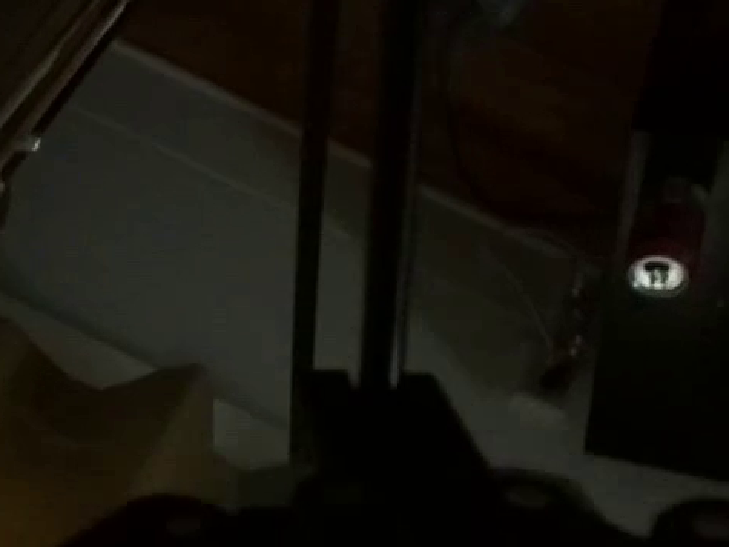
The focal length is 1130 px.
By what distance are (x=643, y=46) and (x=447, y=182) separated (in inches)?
15.11

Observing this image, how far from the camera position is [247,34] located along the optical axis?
1.76m

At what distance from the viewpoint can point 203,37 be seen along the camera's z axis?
70.53 inches

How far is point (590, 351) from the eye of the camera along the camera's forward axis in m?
1.63

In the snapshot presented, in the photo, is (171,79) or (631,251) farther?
(171,79)

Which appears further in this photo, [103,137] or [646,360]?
[103,137]

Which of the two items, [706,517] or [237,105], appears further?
[237,105]

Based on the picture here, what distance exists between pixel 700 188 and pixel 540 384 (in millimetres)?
557

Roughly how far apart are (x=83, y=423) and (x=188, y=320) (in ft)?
1.02

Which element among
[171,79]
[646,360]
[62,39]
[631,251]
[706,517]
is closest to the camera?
[706,517]

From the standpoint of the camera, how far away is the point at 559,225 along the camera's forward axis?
1870mm

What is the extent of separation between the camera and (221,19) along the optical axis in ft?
5.77

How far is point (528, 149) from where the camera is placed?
1.78 m

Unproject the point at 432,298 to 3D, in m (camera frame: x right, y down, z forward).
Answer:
(0.096, 0.039, 1.738)

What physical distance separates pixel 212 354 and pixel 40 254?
0.27 meters

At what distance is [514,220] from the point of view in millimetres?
1885

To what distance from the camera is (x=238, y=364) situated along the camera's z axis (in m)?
1.50

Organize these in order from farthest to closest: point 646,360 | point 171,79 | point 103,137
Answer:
point 171,79 → point 103,137 → point 646,360

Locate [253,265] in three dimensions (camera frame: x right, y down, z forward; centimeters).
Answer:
(-16.1, -1.2, 162.7)

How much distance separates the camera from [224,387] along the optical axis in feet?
4.79

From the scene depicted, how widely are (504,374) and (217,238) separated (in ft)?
1.49

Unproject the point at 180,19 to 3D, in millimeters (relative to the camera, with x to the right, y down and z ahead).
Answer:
(-293, -403, 1782)

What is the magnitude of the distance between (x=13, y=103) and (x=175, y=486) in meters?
0.71
